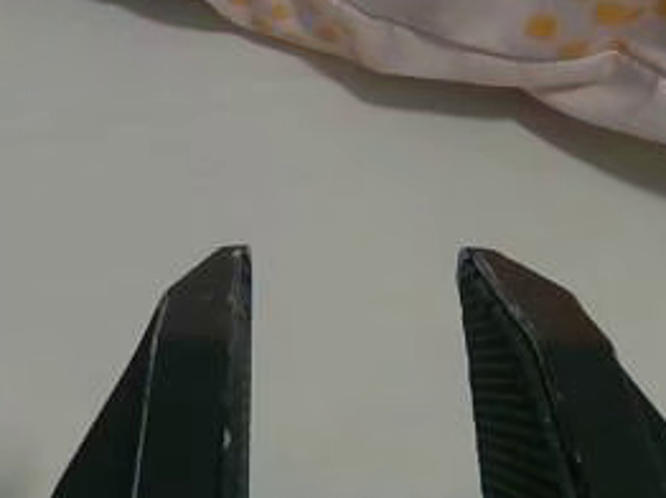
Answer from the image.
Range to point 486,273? 10.3 cm
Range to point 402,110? 35.0 cm
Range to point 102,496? 7.5 cm
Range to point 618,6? 29.9 cm
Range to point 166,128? 33.7 cm
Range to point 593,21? 30.4 cm
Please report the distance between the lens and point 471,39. 31.3 cm
